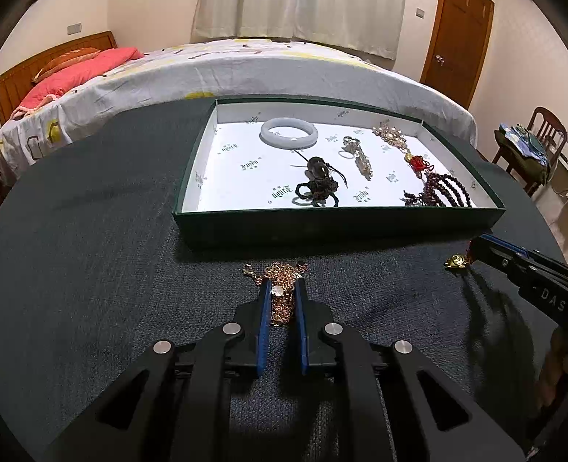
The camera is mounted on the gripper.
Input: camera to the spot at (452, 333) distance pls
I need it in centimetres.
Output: 11.5 centimetres from the camera.
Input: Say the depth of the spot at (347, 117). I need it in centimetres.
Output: 28.9 centimetres or so.
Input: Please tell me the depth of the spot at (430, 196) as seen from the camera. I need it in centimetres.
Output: Depth: 20.1 centimetres.
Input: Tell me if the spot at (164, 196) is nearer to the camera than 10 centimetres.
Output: no
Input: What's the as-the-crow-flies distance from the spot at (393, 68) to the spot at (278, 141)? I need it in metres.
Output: 2.127 metres
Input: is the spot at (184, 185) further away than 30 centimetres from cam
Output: no
